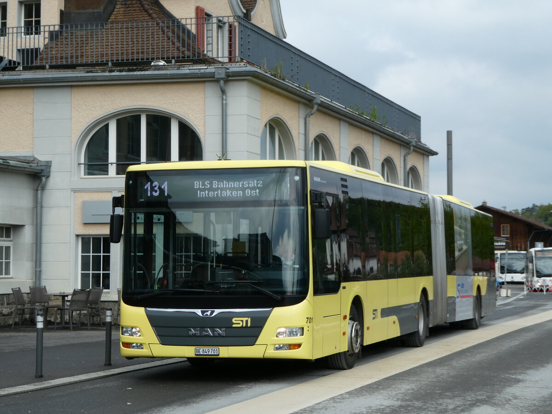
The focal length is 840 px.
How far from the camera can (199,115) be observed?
65.5 feet

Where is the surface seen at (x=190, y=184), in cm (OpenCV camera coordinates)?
(-111, -29, 1088)

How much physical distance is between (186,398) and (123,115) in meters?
12.3

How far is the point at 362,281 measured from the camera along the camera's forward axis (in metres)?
12.7

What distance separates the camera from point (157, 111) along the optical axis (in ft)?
66.9

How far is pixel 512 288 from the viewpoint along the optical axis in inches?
2405

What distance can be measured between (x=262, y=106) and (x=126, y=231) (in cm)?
1014

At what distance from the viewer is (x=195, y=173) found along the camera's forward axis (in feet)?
35.8

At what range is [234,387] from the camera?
10328 millimetres

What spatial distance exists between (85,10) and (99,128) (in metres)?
5.54

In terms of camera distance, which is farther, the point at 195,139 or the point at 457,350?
the point at 195,139

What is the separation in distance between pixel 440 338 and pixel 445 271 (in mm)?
1448

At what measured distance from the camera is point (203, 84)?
19969mm

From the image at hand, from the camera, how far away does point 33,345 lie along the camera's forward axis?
15.5 m

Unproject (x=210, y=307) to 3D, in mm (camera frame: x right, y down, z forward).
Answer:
(-809, 1244, 10484)

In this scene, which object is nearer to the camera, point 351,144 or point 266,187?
point 266,187

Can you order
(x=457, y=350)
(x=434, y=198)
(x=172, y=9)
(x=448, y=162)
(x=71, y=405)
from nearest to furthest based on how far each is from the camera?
(x=71, y=405) → (x=457, y=350) → (x=434, y=198) → (x=172, y=9) → (x=448, y=162)

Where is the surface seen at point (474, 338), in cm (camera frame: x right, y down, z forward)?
(414, 276, 1762)

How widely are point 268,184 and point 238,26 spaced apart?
1002 cm

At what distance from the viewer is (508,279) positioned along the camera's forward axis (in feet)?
240

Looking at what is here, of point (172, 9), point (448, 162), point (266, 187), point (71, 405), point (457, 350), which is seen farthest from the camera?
point (448, 162)

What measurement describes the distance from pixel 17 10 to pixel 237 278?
19.6m
